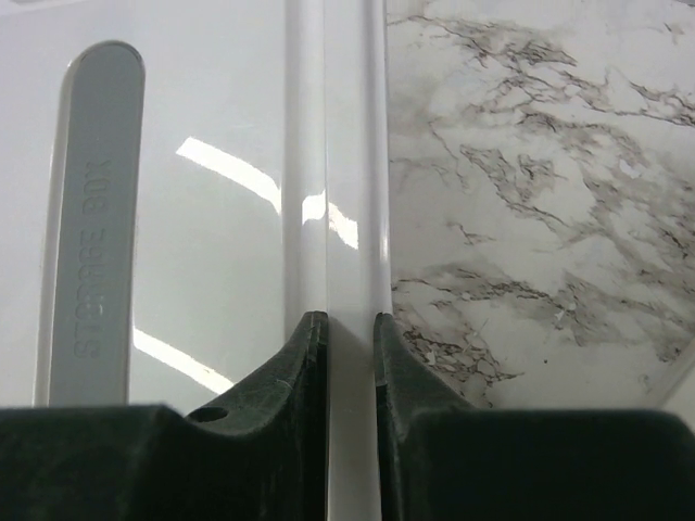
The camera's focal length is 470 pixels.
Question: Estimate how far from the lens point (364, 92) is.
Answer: about 0.159 m

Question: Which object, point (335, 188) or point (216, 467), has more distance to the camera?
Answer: point (335, 188)

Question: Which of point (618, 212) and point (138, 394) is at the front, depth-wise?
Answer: point (138, 394)

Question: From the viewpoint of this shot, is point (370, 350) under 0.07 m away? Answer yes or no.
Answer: no

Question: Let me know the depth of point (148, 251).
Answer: about 0.167 m

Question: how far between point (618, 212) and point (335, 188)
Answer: about 0.225 m

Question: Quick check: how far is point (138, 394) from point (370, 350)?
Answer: about 0.085 m

